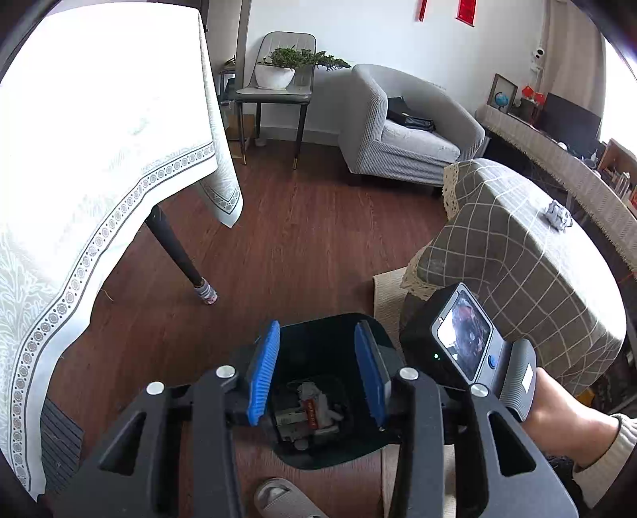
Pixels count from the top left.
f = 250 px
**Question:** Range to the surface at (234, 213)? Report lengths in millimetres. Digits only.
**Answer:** 474

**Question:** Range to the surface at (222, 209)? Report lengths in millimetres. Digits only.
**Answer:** 457

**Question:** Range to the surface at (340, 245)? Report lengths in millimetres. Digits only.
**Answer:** 923

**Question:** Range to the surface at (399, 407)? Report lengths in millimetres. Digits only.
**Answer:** 68

